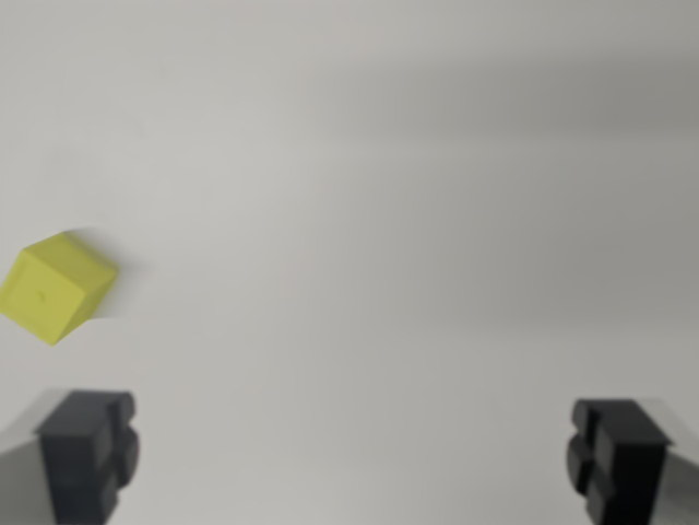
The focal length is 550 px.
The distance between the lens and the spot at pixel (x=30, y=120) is 42 centimetres.
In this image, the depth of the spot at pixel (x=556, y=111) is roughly 41 centimetres.
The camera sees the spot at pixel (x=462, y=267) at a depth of 44 centimetres.
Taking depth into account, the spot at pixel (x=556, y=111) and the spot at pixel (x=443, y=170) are 9 centimetres apart.
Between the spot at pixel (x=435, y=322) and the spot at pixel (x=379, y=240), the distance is 8 centimetres.
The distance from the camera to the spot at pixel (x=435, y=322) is 45 centimetres.
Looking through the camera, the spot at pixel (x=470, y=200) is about 43 centimetres away.
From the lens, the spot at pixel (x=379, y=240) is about 44 centimetres away.
